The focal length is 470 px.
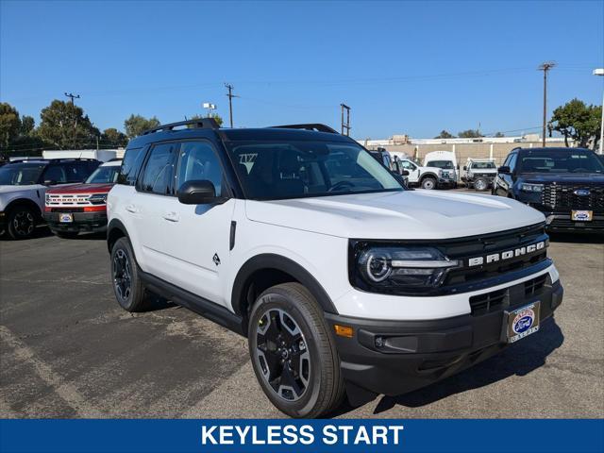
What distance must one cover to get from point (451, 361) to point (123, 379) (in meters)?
2.44

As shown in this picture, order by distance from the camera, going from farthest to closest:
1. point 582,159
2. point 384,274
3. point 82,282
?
point 582,159
point 82,282
point 384,274

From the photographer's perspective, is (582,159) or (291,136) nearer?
(291,136)

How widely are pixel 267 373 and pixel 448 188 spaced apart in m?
27.5

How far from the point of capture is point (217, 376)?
11.7 feet

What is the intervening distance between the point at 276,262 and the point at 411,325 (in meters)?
0.88

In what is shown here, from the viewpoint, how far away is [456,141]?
71.7 m

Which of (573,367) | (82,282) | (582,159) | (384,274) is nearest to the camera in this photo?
(384,274)

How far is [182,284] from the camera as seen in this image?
12.9 feet

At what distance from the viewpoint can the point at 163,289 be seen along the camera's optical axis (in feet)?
13.9

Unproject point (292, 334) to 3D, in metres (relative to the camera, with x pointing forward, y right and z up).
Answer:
(2.78, -0.06, -0.64)

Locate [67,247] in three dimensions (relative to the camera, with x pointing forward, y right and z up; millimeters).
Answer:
(9883, -4924, -446)

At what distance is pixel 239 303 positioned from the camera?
324 cm

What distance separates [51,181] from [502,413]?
39.5 feet

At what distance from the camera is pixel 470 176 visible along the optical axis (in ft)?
91.7

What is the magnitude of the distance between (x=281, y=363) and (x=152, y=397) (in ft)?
3.29

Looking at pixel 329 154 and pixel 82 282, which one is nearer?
pixel 329 154

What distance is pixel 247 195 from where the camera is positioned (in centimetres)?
324

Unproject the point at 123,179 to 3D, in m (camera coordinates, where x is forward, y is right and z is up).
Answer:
(5.29, -2.01, 0.52)

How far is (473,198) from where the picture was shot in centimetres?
341

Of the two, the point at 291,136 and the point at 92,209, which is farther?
the point at 92,209

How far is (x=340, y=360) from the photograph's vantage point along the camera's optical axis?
2.54m

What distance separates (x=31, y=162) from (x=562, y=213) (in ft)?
40.4
